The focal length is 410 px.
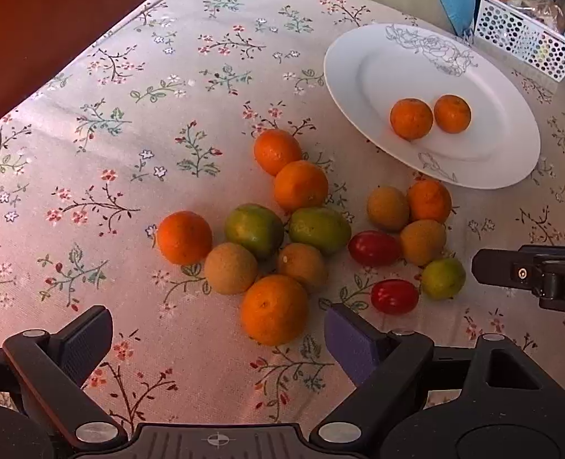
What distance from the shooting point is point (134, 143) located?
0.27m

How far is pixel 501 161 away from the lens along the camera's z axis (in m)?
0.30

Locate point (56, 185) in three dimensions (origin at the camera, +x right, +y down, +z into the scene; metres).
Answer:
(-0.148, -0.028, 0.244)

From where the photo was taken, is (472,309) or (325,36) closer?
(472,309)

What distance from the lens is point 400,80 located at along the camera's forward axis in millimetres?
341

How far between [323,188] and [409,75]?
17.9 centimetres

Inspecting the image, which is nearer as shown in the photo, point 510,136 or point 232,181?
point 232,181

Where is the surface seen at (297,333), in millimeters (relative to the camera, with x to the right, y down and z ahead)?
(8, 50, 197)

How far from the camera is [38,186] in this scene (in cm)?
24.2

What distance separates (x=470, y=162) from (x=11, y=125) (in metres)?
0.36

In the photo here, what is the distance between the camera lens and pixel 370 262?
235 millimetres

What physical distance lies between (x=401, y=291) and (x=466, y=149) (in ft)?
0.50

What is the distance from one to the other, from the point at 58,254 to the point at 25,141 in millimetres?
109

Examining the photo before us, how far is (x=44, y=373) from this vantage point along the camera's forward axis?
0.241 feet

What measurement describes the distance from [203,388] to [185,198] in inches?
4.66

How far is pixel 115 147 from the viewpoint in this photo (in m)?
0.27

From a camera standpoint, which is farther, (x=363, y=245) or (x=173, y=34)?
(x=173, y=34)

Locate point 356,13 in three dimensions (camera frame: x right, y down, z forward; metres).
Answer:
(0.086, -0.227, 0.396)

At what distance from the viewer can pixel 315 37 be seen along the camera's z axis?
36.9 cm

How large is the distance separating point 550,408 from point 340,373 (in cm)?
14.8

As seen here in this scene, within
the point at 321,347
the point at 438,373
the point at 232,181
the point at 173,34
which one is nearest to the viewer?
the point at 438,373

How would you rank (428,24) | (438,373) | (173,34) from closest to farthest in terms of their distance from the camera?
1. (438,373)
2. (173,34)
3. (428,24)

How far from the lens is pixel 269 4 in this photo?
0.39 m
